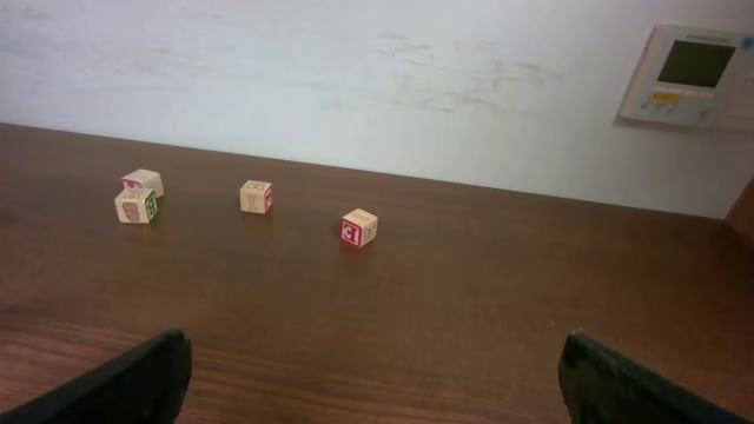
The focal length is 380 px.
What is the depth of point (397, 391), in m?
0.282
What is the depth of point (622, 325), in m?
0.372
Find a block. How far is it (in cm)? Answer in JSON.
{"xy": [137, 199], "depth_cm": 41.6}
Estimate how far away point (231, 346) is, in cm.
29.9
